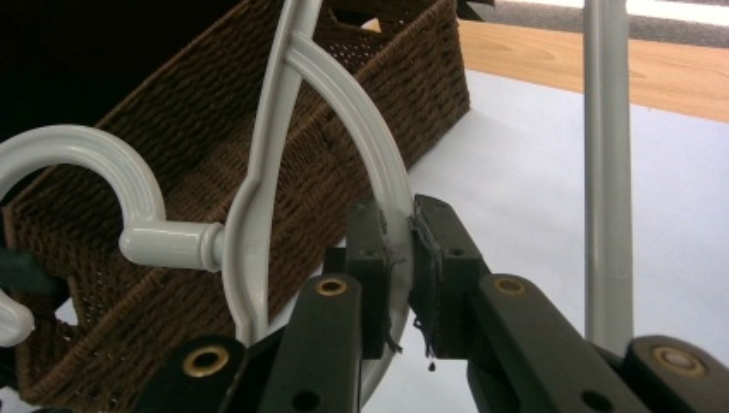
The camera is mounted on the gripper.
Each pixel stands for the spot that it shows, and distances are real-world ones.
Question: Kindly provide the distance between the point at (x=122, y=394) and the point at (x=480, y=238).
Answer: Around 266 millimeters.

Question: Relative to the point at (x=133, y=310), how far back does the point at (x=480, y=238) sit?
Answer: Around 64 millimeters.

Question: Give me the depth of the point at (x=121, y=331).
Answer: Around 222 millimeters.

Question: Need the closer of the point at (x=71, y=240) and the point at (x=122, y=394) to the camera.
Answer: The point at (x=122, y=394).

